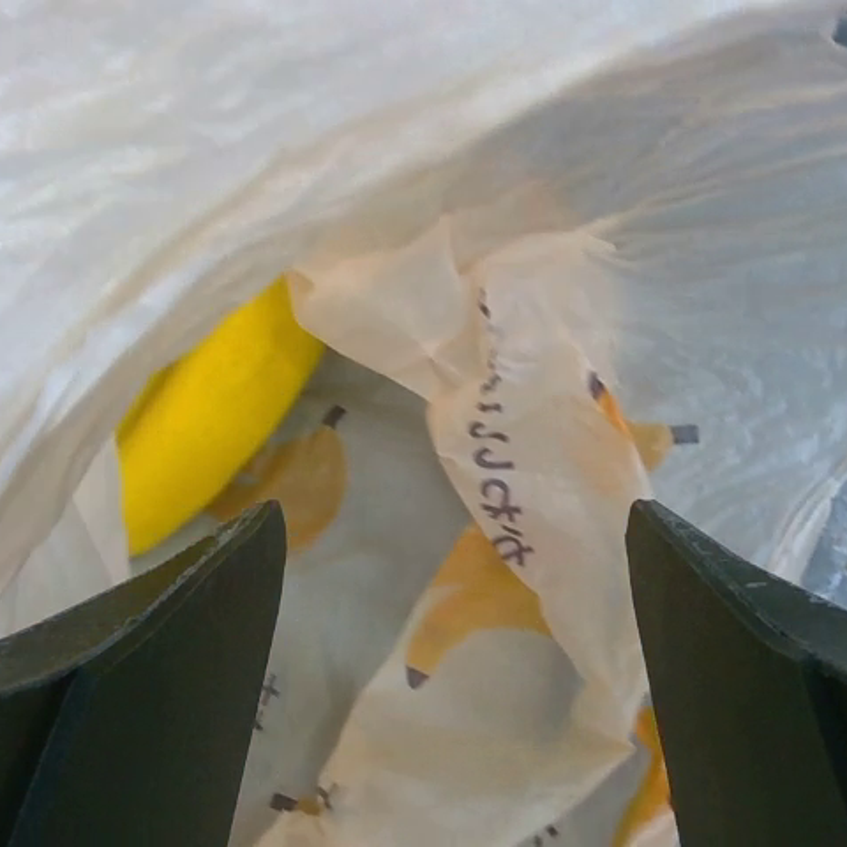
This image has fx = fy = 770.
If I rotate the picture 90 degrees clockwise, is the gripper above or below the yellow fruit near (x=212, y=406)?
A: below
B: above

A

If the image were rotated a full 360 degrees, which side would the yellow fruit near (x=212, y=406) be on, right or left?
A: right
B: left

B

